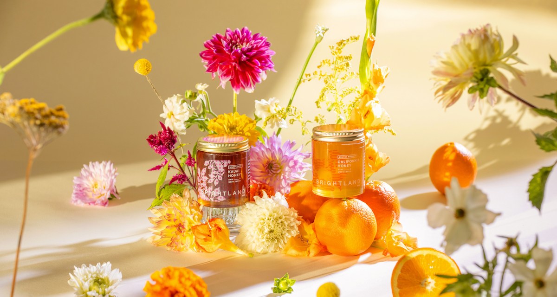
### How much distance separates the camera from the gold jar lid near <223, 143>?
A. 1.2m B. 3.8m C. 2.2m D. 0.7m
A

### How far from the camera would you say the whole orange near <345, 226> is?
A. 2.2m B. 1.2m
B

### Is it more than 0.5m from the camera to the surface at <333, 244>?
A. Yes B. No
A

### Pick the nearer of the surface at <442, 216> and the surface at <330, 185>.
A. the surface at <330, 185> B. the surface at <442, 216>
B

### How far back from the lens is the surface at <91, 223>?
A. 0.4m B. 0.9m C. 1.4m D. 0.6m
C

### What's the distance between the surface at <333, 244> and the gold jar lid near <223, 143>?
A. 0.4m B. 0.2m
B

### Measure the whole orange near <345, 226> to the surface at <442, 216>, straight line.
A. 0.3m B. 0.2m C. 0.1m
A

